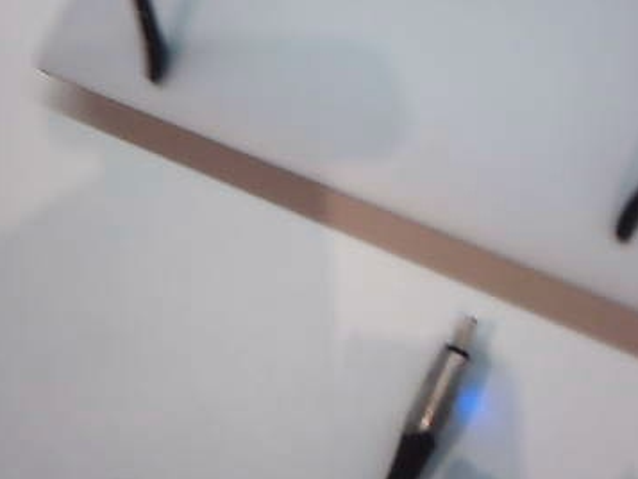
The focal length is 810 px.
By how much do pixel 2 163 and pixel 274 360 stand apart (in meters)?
0.095

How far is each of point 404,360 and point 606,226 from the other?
0.170 feet

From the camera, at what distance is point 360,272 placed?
0.187 metres

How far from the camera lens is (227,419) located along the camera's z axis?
0.616ft

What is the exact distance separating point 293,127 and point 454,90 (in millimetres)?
38

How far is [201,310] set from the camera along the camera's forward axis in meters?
0.195

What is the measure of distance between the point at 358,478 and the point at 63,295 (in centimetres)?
8.6

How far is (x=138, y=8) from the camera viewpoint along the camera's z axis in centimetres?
19.7

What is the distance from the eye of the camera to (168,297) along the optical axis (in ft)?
0.651

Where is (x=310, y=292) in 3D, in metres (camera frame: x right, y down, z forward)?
(-0.002, 0.012, 0.189)

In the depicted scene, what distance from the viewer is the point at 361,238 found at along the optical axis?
7.43 inches

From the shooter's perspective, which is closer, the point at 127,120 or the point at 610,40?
the point at 610,40

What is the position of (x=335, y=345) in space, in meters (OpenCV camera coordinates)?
(0.004, 0.024, 0.185)

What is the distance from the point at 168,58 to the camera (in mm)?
202

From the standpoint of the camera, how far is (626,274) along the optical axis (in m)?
0.161

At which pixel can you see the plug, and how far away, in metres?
(440,385), 0.176 metres

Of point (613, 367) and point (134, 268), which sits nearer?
point (613, 367)
